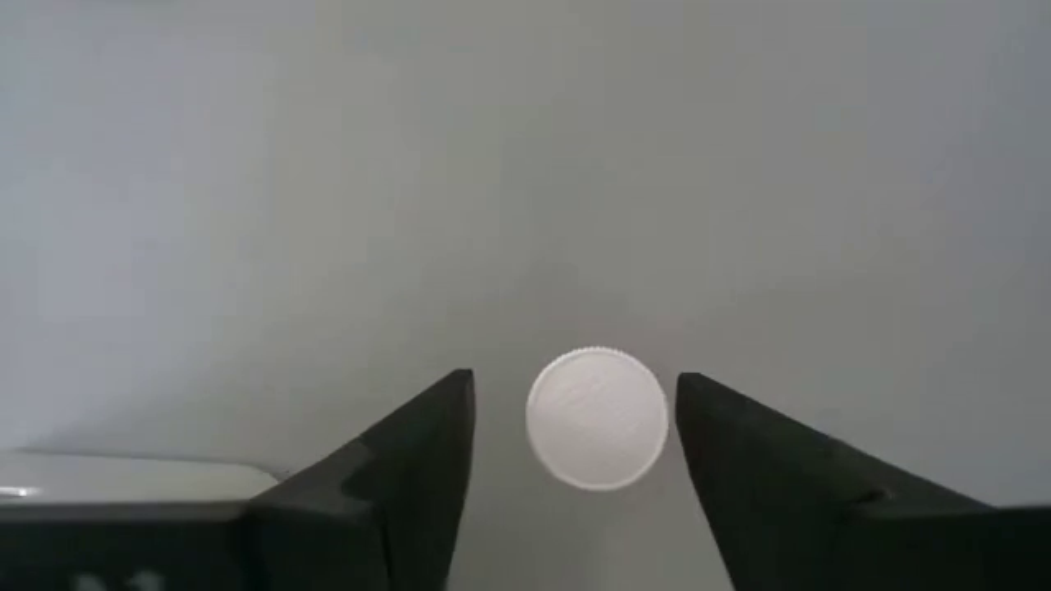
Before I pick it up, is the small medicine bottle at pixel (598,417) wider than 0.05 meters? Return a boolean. false
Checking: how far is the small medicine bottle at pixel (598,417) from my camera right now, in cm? 9
